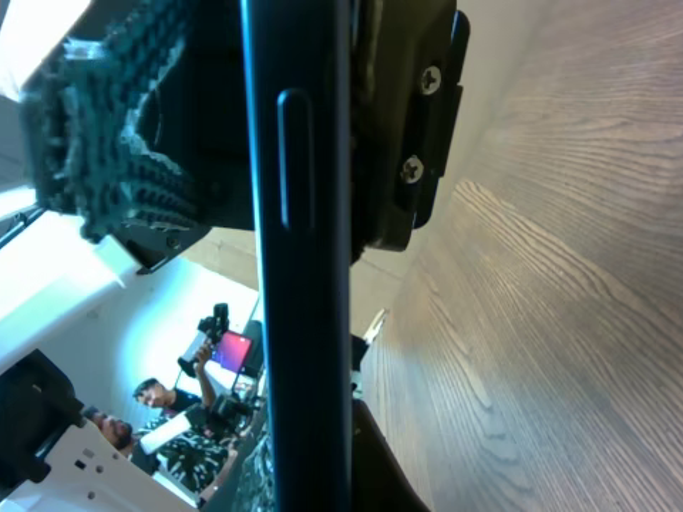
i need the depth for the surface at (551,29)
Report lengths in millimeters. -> Approximately 692 millimeters.
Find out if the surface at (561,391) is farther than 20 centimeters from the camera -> yes
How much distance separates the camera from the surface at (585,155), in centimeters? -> Roughly 46.2 centimeters.
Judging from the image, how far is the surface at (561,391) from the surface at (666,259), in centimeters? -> Straight line: 12.3 centimeters.
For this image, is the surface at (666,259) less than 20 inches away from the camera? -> yes
